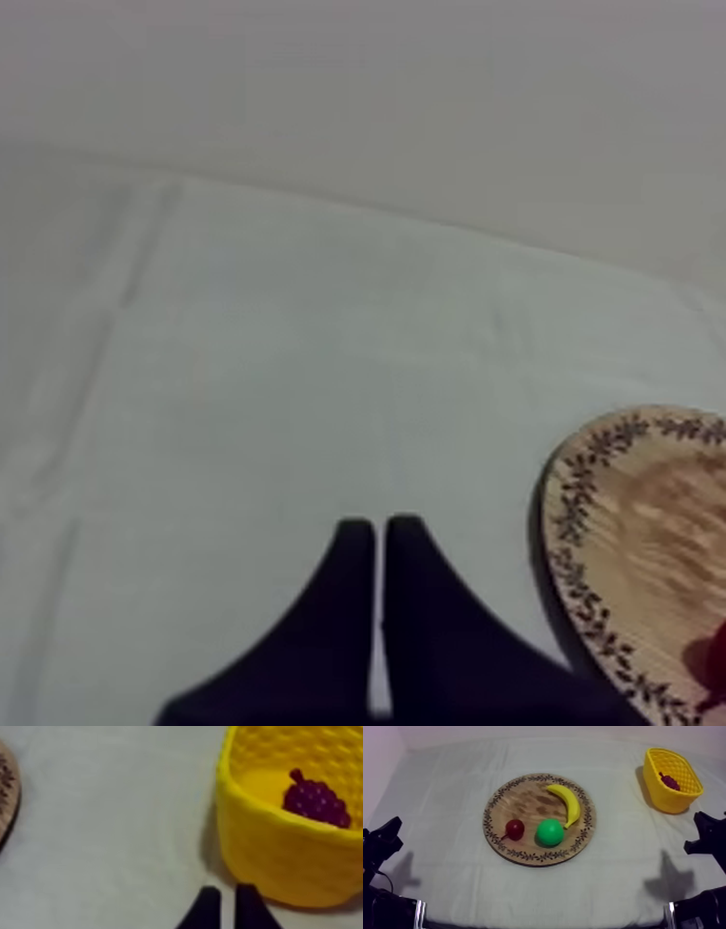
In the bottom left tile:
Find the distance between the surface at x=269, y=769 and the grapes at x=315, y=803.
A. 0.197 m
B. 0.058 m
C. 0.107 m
C

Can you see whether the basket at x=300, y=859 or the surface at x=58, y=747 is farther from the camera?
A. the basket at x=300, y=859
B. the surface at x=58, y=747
B

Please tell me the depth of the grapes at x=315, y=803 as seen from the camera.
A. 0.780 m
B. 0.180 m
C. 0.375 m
C

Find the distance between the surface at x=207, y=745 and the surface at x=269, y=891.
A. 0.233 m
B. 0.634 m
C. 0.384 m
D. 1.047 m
A

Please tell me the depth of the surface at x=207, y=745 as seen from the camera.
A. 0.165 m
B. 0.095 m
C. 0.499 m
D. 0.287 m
C

